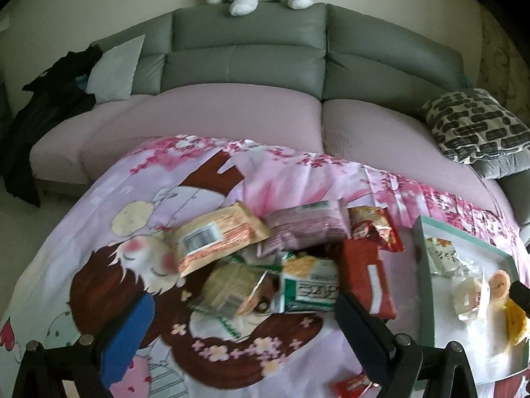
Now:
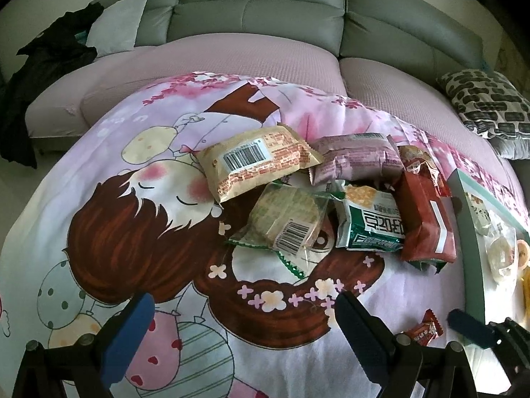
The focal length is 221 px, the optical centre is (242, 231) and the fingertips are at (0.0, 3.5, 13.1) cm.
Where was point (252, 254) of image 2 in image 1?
[205, 317]
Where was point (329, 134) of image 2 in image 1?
[284, 203]
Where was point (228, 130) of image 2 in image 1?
[194, 208]
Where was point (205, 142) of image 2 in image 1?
[176, 219]
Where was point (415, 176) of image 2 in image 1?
[356, 242]
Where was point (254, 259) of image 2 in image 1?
[207, 321]
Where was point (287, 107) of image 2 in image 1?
[251, 176]
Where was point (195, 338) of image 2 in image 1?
[160, 376]
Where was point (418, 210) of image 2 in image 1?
[350, 279]
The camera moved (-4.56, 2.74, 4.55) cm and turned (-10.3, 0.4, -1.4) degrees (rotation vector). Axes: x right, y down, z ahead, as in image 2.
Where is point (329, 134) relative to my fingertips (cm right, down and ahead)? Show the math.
Same point in image 1: (284, 203)
Lens distortion: too large to triangulate
Depth ~ 23.5 cm
Right of the camera ~ 10.5 cm
Down from the camera ~ -11.8 cm
Offset = (right, down, depth) - fingertips = (10.5, -11.8, 23.5) - (0.0, 3.5, 13.1) = (10.5, -15.3, 10.4) cm
Between the fingers? no
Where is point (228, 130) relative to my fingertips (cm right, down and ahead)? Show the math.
Same point in image 1: (194, 208)
Lens distortion: small
Corrected for the turn = (194, 208) rotated by (10.3, -0.4, 1.4) degrees = (192, 165)
Shift in x = 192 - 228 = -36 px
Pixels from centre = 192 - 242 = -50 px
Depth = (focal length * move right - pixels from centre * move ahead) / shift = (221 * (-4.56) - (-50) * 4.55) / (-36) = (-1007.76 - (-227.5)) / (-36) = -780.26 / (-36) = 21.7 cm
Right of the camera ~ -1.5 cm
Down from the camera ~ -10.7 cm
Offset = (right, down, depth) - fingertips = (-1.5, -10.7, 21.7) - (0.0, 3.5, 13.1) = (-1.5, -14.2, 8.6) cm
Between the fingers? no
